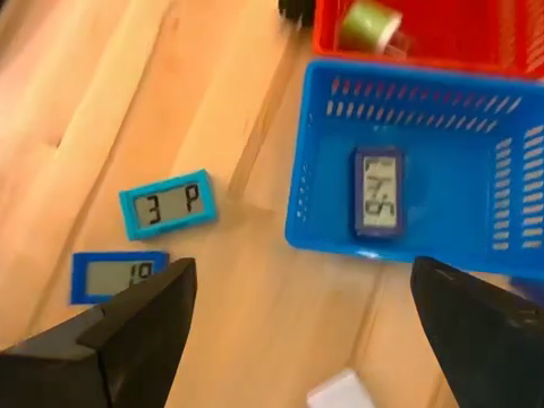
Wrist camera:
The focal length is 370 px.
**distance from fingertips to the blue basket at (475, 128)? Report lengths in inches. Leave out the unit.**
8.4

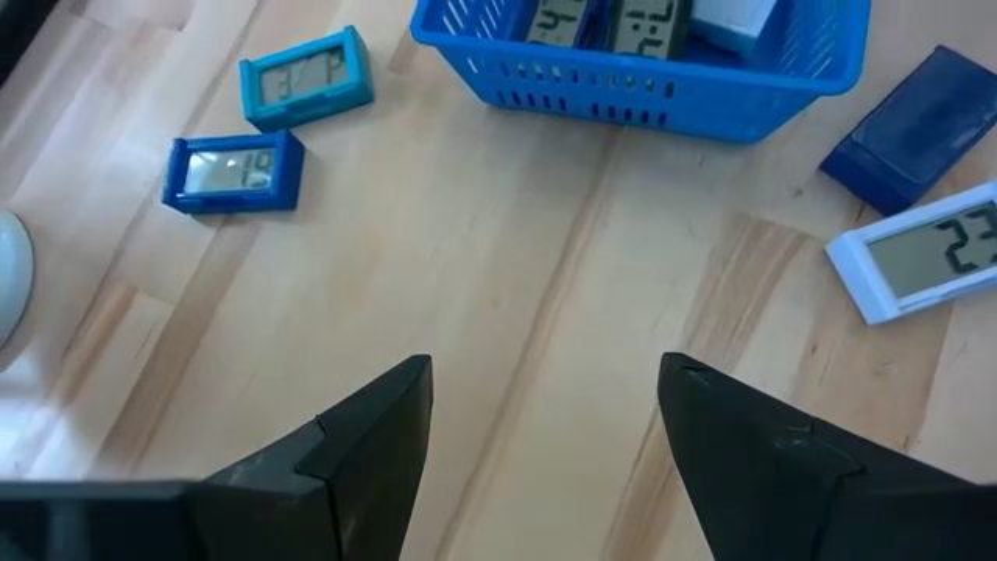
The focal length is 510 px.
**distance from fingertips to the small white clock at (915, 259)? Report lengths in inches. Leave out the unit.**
6.2

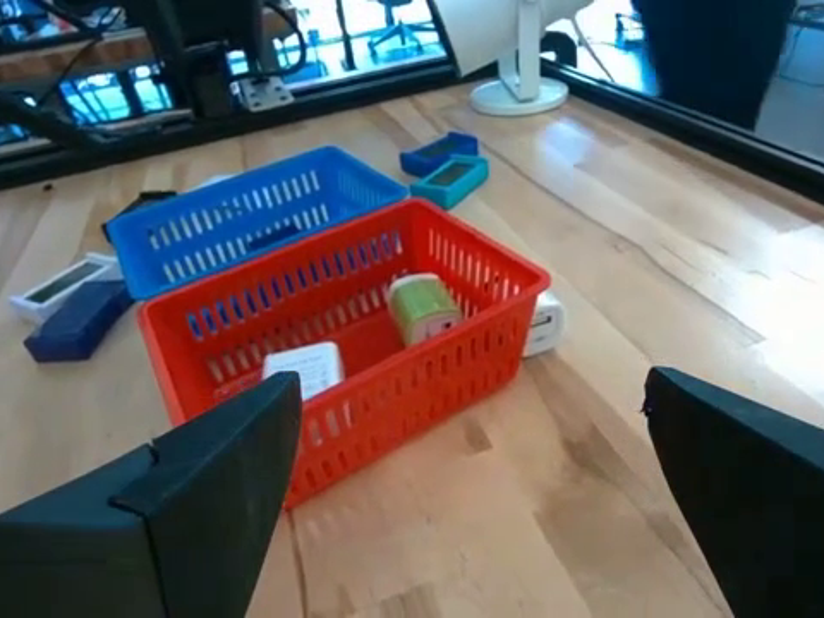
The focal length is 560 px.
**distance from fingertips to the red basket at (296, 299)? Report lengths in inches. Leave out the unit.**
8.1

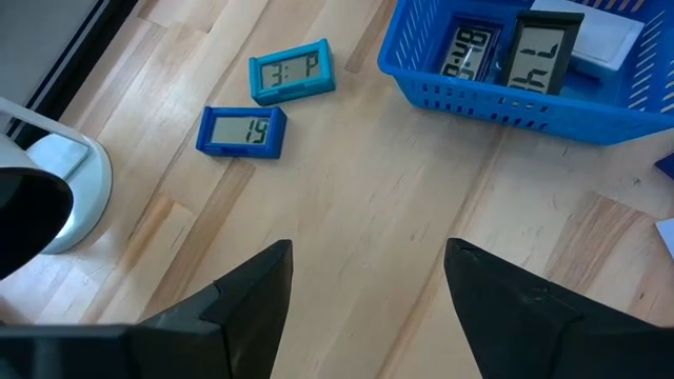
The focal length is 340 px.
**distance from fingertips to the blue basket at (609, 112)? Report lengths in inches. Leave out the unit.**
5.4

